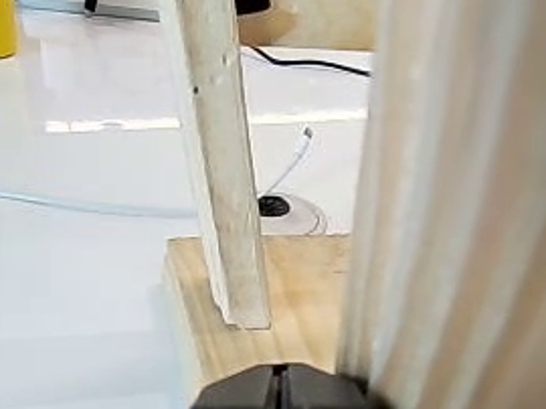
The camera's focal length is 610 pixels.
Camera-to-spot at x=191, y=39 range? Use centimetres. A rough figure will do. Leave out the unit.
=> 18
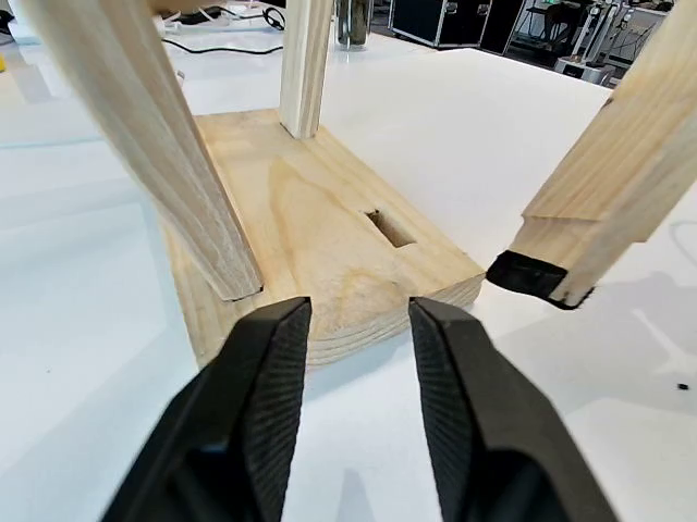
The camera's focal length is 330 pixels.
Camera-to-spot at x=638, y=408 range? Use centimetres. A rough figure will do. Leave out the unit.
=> 15
